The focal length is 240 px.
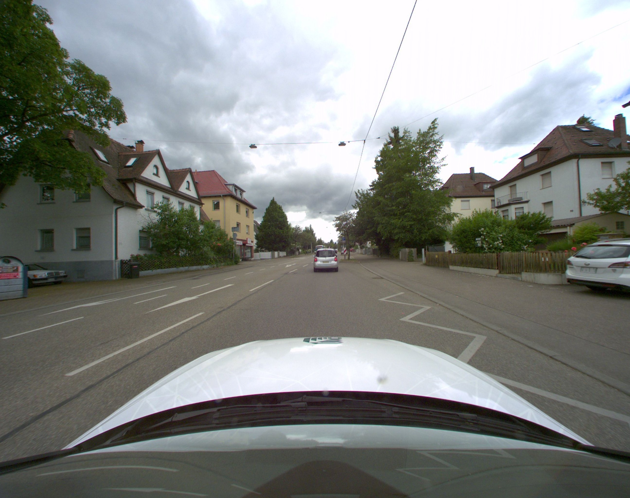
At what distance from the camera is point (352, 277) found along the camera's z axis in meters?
12.7

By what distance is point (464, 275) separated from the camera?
11.3 meters

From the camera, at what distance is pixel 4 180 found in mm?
11167

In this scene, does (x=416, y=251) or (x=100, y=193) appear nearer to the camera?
(x=100, y=193)

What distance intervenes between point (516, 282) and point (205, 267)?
21.2 m

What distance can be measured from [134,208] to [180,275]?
574 cm

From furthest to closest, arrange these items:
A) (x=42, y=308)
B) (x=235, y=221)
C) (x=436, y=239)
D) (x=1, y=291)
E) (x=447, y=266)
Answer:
1. (x=235, y=221)
2. (x=436, y=239)
3. (x=447, y=266)
4. (x=1, y=291)
5. (x=42, y=308)

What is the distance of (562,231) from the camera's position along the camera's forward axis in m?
15.1

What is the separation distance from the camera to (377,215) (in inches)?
959

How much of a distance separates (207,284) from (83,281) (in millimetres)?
10388

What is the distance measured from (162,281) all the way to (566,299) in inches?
697

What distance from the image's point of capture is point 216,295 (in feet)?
27.7

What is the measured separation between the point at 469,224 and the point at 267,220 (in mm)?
40775

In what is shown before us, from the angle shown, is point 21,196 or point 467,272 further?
point 21,196

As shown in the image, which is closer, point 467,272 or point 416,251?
point 467,272

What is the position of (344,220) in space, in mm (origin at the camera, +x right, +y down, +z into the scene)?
(2903, -3055, 27102)

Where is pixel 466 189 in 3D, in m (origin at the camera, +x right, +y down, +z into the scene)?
(21.71, -8.48, 34.71)

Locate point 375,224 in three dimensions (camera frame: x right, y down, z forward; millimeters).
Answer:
(6194, -2473, 25993)

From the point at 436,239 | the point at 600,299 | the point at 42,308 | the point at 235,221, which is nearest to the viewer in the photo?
the point at 600,299

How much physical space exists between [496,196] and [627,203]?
1721cm

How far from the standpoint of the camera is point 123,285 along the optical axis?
12758mm

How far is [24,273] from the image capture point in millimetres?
9358

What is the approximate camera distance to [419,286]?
357 inches
